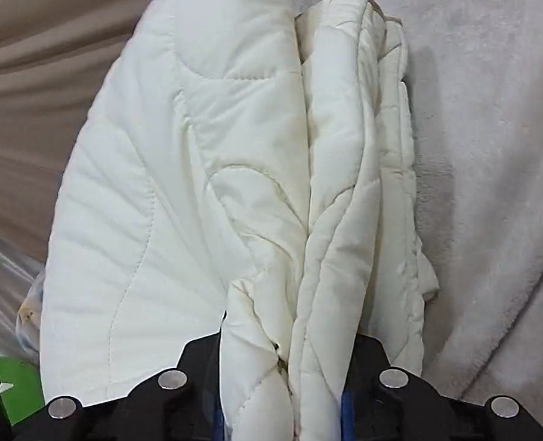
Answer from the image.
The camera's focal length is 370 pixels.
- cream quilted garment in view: true
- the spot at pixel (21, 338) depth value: 84.0 cm
